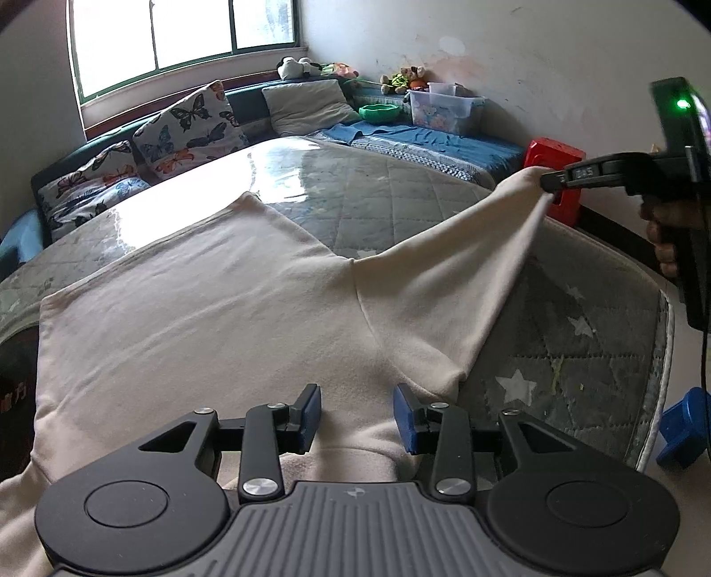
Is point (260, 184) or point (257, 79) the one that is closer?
point (260, 184)

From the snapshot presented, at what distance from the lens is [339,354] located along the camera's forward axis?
0.610 ft

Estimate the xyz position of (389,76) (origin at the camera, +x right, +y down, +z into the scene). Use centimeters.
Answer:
(23.7, -175.9, 197.5)

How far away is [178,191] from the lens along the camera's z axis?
0.429 meters

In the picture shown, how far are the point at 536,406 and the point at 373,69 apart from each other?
2.685 meters

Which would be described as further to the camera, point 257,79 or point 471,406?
point 257,79

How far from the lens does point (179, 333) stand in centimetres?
20.5

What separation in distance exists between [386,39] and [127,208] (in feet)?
7.737

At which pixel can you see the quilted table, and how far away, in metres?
[577, 337], 0.198 metres

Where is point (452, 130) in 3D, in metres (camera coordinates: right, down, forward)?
(0.553, -1.070, 1.663)

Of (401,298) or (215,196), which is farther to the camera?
(215,196)

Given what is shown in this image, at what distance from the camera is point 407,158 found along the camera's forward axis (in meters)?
1.450

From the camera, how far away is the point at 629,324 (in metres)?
0.203

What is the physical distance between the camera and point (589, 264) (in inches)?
10.18

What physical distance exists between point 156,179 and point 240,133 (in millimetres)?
576

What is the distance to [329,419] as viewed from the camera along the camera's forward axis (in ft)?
0.511

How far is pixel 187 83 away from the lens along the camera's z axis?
1860mm

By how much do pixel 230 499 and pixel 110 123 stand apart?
247.3cm
